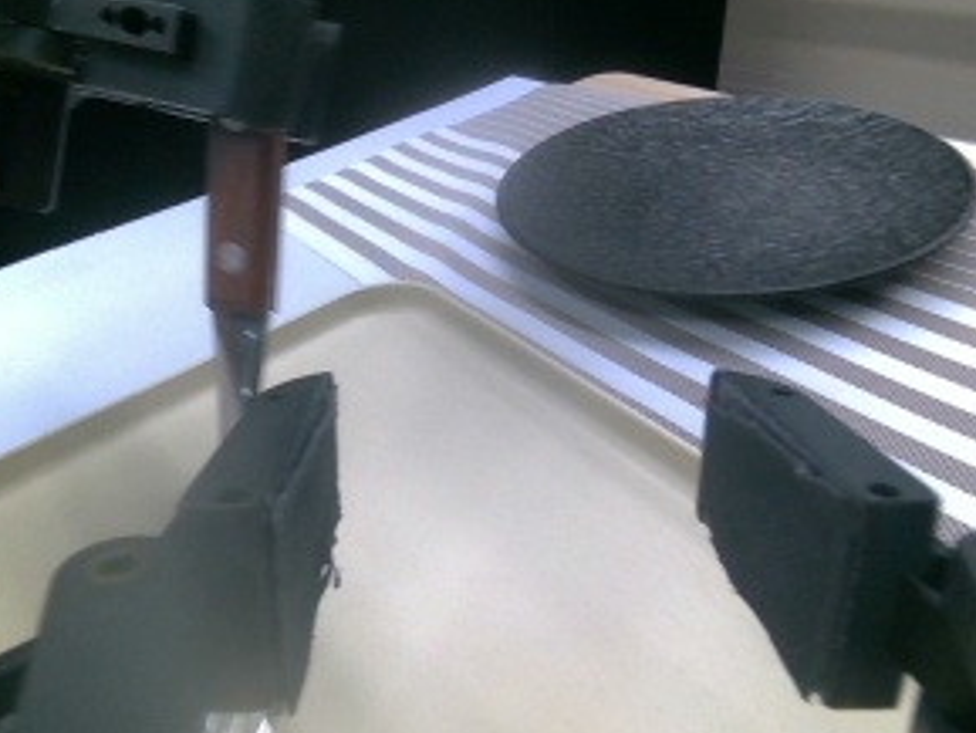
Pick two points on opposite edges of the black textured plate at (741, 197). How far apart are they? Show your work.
Actual span ≈ 19.9 cm
Opposite edges: (498, 197), (974, 197)
Span in the image = 974 - 498 = 476 px
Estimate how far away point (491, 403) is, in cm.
26.8
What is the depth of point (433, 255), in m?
0.37
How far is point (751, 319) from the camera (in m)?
0.29
